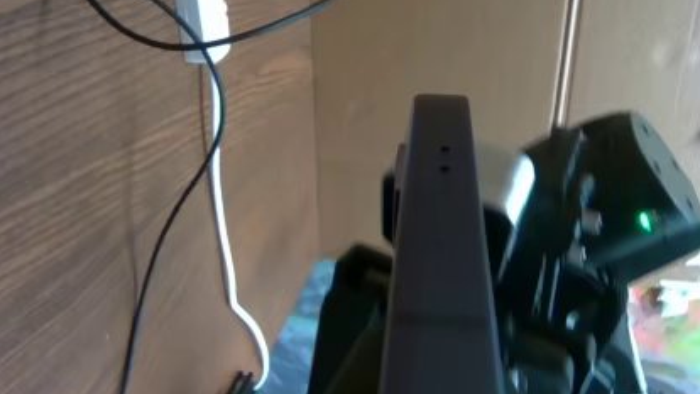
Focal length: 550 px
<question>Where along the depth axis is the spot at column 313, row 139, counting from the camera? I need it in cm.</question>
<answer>about 100.9 cm</answer>
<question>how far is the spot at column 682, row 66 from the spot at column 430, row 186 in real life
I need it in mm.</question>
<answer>about 935 mm</answer>
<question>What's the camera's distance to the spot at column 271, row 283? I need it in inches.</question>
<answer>about 33.1 in</answer>
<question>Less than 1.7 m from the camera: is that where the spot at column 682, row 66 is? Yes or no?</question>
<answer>yes</answer>
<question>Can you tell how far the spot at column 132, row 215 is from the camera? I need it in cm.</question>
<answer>about 48.5 cm</answer>
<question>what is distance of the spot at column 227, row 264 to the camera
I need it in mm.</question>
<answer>about 674 mm</answer>
